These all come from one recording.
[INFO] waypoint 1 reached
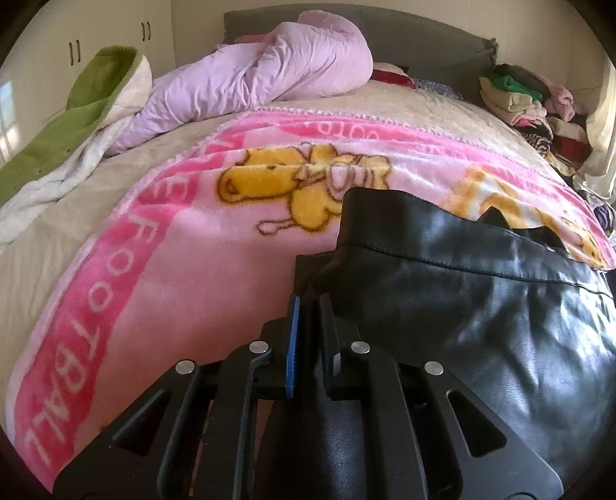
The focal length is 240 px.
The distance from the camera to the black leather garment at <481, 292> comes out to twelve centimetres.
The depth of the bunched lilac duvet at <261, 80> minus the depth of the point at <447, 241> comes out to thirty-eight centimetres.
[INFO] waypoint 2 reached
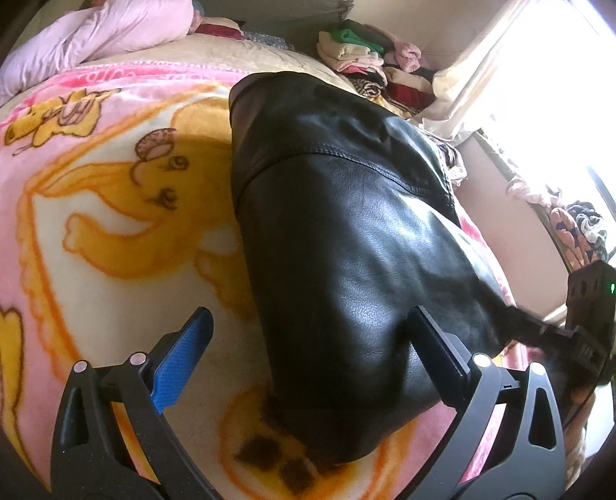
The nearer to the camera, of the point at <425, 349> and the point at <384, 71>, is the point at <425, 349>.
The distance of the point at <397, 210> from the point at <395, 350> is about eight centimetres.
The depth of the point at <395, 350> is ten centimetres.
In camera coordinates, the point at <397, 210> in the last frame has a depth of fourteen centimetres.
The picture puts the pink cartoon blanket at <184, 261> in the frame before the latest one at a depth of eighteen centimetres.
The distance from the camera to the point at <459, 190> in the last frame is one hundred forty-three centimetres.
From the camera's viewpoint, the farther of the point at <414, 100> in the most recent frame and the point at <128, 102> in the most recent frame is the point at <414, 100> in the most recent frame.
